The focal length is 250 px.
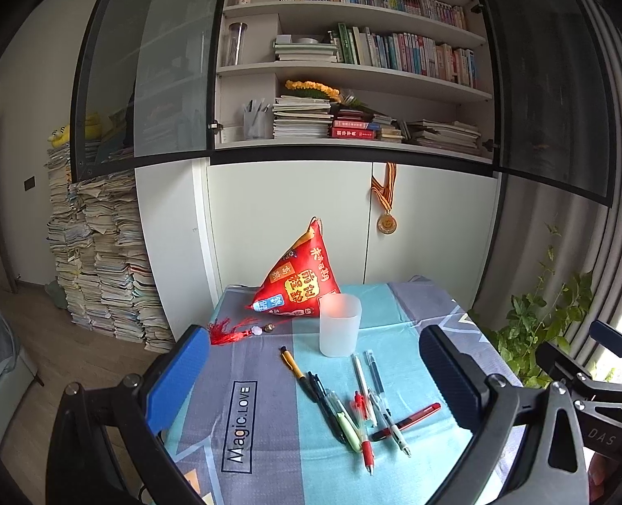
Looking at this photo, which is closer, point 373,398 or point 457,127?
point 373,398

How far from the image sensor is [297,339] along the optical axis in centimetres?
45.9

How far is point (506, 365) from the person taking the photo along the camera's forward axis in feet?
1.105

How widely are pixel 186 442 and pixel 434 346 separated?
34.3 cm

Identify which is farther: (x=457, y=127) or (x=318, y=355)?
(x=457, y=127)

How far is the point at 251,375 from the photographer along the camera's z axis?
0.371 m

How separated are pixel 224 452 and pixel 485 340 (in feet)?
1.697

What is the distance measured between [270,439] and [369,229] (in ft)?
2.235

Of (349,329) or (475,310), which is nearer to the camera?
(349,329)

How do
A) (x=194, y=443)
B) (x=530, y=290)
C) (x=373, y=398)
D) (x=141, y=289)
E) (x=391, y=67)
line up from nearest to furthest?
1. (x=194, y=443)
2. (x=373, y=398)
3. (x=530, y=290)
4. (x=391, y=67)
5. (x=141, y=289)

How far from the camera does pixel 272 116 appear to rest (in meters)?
0.728

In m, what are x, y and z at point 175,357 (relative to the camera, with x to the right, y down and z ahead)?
(-0.053, 0.040, 0.081)

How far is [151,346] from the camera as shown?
101.9cm

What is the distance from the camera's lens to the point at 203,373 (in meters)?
0.360

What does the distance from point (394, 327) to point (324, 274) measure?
183mm

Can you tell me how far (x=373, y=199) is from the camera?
768mm

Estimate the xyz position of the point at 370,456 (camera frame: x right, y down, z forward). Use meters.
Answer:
(0.070, 0.248, 0.223)

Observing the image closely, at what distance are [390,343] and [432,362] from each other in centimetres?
38.4

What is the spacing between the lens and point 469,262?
0.868 meters

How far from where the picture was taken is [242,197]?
756 mm

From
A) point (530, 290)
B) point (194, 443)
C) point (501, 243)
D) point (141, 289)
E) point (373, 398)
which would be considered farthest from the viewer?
point (141, 289)

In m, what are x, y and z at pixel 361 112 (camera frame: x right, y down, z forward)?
(0.187, -0.529, 0.825)

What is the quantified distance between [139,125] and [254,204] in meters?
0.491
